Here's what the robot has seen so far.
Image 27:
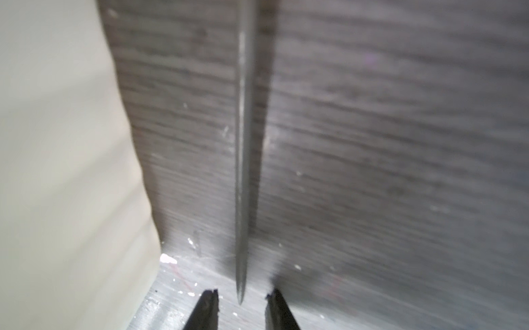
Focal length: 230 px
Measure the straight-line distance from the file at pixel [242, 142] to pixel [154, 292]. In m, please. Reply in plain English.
The vector from the file at pixel [242, 142] to pixel [154, 292] has a length of 0.132 meters.
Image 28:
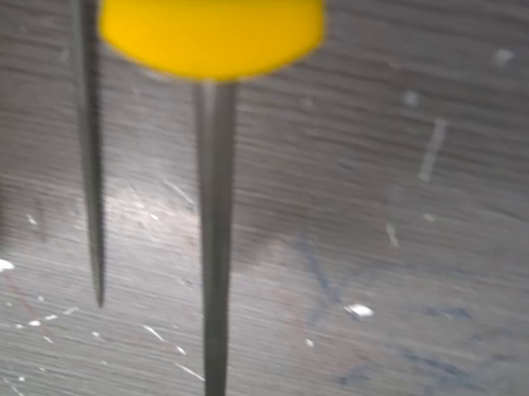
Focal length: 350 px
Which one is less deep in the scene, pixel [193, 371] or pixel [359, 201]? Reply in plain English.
Between pixel [193, 371] and pixel [359, 201], the one more in the foreground is pixel [359, 201].
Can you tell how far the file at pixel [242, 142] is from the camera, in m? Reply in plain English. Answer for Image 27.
The file at pixel [242, 142] is at a depth of 0.056 meters.
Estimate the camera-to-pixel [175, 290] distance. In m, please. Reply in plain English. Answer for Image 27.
Seen from the camera, pixel [175, 290] lies at a depth of 0.124 meters.
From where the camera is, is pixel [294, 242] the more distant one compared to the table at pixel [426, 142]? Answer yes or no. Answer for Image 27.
Yes
